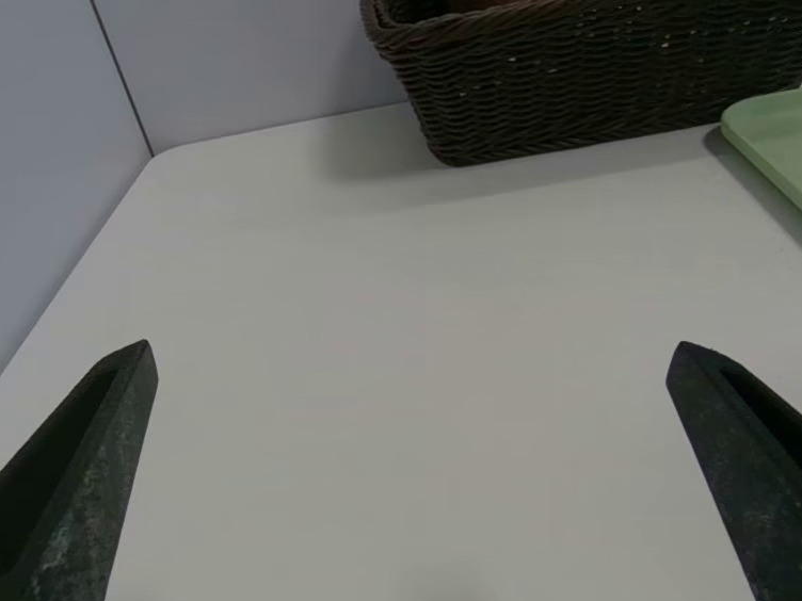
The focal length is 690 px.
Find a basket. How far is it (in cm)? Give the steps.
Pixel: (534, 76)
Endpoints: (402, 83), (799, 83)
Size in the image = 799 - 402 = 397 px
Real size ≈ 24.5 cm
Depth = focal length * real size / size in the image = 690 * 24.5 / 397 = 42.6 cm
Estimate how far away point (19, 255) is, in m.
0.423
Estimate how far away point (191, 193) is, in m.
0.528
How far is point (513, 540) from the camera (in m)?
0.233
